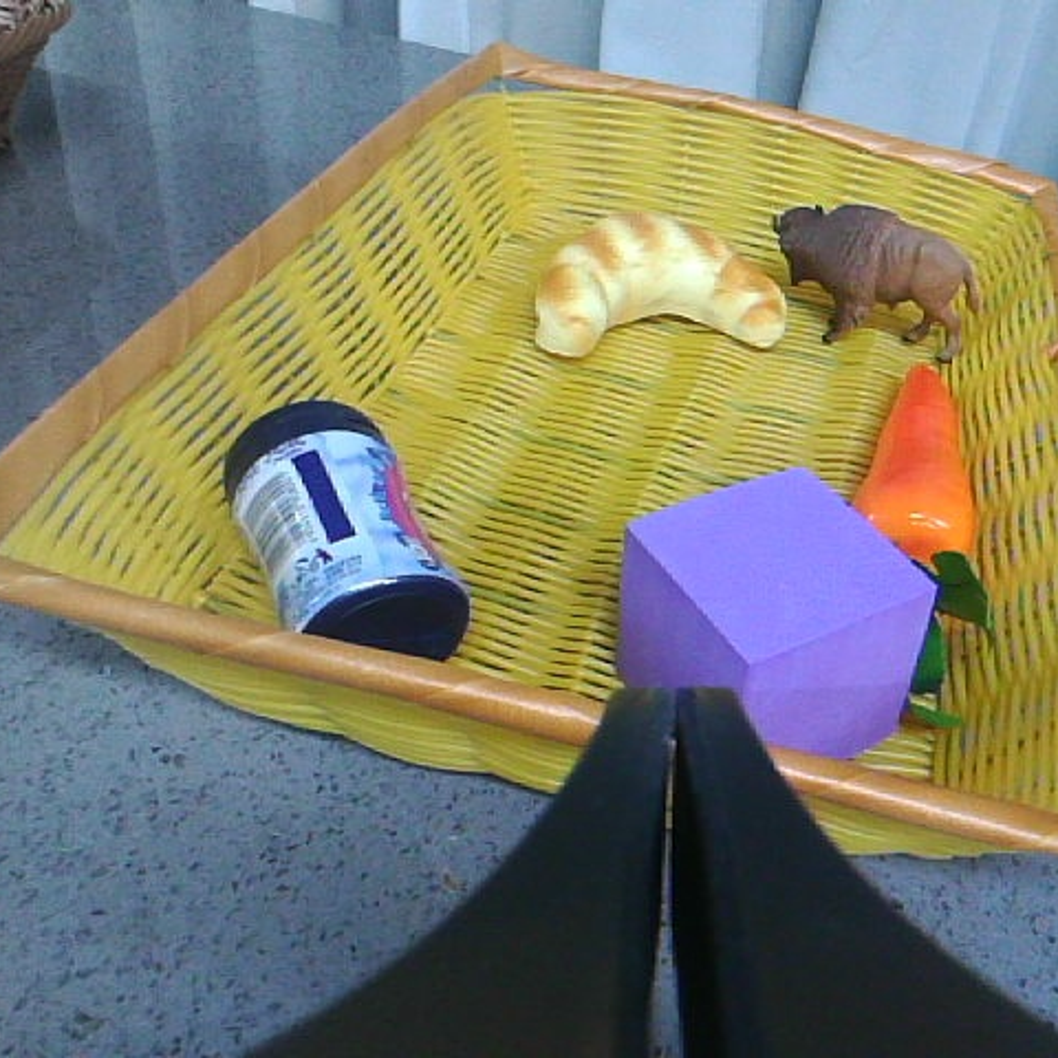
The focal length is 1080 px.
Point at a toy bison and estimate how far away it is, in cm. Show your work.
Location: (858, 252)
Endpoints: (789, 263), (980, 295)
Size in pixels = √((980 - 789)² + (295 - 263)²) = 194 px
True size ≈ 8.4 cm
Depth = focal length · true size / size in pixels = 1080 · 8.4 / 194 = 46.8 cm
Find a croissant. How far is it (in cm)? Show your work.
Location: (642, 265)
Endpoints: (538, 287), (767, 276)
Size in pixels = √((767 - 538)² + (287 - 276)²) = 229 px
True size ≈ 10.2 cm
Depth = focal length · true size / size in pixels = 1080 · 10.2 / 229 = 48.1 cm
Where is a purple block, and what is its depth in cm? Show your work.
Location: (763, 589)
Endpoints: (624, 558), (920, 644)
Size in pixels = √((920 - 624)² + (644 - 558)²) = 308 px
True size ≈ 8.2 cm
Depth = focal length · true size / size in pixels = 1080 · 8.2 / 308 = 28.8 cm
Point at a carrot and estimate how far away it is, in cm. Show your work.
Location: (915, 490)
Endpoints: (864, 478), (962, 459)
Size in pixels = √((962 - 864)² + (478 - 459)²) = 100 px
True size ≈ 3.3 cm
Depth = focal length · true size / size in pixels = 1080 · 3.3 / 100 = 35.6 cm
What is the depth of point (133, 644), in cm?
25.7
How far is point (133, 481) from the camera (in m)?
0.29
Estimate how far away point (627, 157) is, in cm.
52.6
